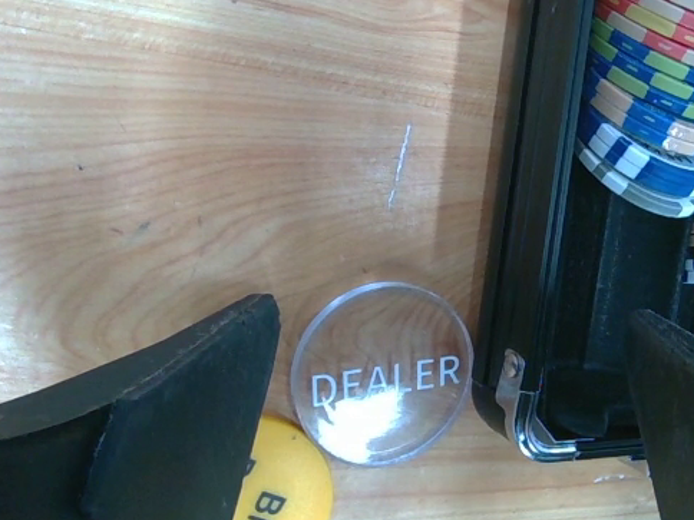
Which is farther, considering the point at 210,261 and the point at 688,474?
the point at 210,261

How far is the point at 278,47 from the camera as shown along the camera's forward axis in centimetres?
14.9

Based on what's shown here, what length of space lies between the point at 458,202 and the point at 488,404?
2.15 inches

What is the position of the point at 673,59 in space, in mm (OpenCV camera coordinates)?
(74, -46, 130)

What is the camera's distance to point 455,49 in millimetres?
160

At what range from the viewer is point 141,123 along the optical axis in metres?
0.14

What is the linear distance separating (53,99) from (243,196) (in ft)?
0.14

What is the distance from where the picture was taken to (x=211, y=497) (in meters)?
0.12

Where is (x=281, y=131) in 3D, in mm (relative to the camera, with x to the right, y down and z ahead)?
(-15, -31, 152)

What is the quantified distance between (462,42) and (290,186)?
60 mm

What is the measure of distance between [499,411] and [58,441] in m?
0.11

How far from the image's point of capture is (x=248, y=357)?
137mm

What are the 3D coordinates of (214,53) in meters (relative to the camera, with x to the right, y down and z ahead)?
(-0.029, -0.047, 0.145)

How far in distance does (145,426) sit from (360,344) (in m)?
0.08

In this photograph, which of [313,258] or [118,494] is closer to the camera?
[118,494]

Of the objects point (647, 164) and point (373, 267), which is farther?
point (373, 267)

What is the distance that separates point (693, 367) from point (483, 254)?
79 mm

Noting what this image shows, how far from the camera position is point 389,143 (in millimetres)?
160

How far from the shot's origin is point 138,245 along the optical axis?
0.15 m

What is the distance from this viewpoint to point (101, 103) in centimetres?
14.2

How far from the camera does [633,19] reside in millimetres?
133

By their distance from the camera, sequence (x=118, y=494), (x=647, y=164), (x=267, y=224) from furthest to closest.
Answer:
1. (x=267, y=224)
2. (x=647, y=164)
3. (x=118, y=494)

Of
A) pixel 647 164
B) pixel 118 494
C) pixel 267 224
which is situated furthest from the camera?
pixel 267 224
